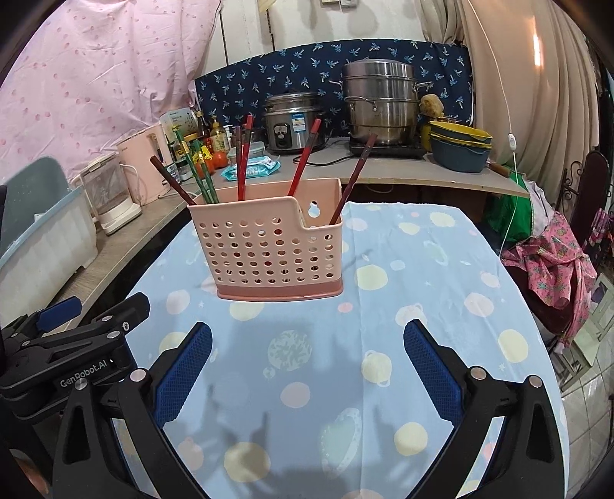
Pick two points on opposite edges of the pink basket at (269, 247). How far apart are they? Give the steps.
Actual size ≈ 15.9 cm
Edges: (263, 183), (272, 300)
Apparent size = √((272 − 263)² + (300 − 183)²) = 117 px
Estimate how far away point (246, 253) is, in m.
0.283
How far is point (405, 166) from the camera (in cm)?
67.9
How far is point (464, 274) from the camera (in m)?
0.317
